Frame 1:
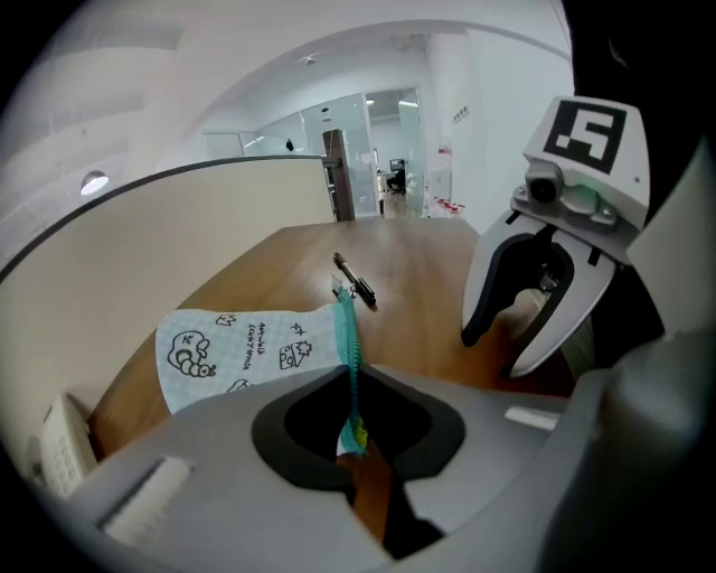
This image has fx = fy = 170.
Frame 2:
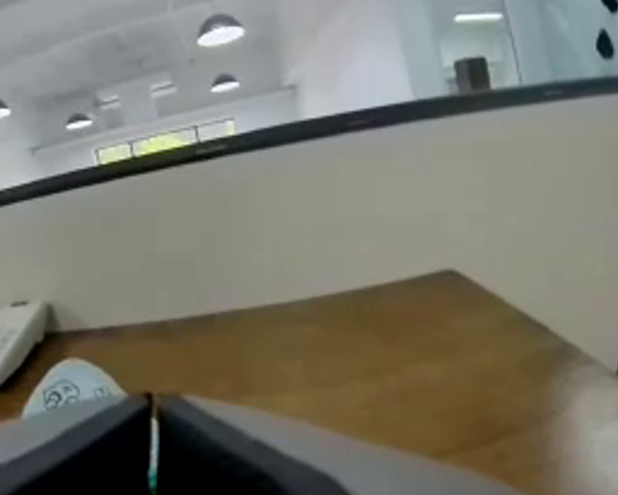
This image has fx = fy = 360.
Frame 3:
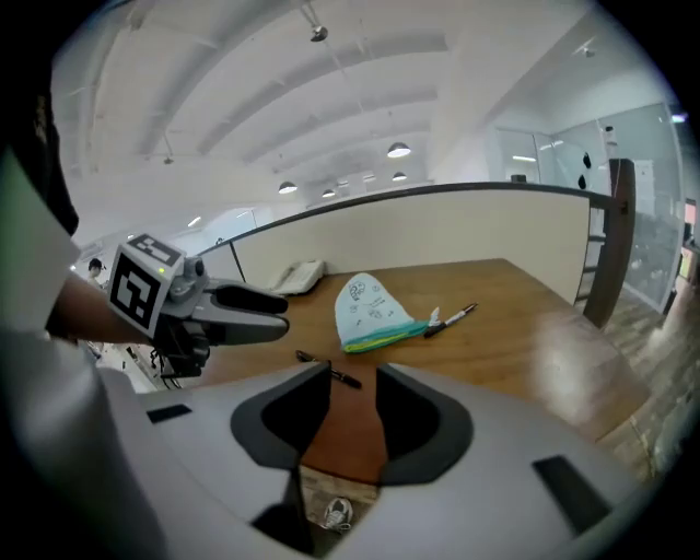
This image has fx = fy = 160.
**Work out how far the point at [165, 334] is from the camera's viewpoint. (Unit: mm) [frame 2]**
536 millimetres

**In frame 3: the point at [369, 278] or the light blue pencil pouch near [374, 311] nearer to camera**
The light blue pencil pouch near [374, 311]

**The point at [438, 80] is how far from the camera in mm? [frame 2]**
3319 millimetres

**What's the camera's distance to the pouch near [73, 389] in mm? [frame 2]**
278 millimetres

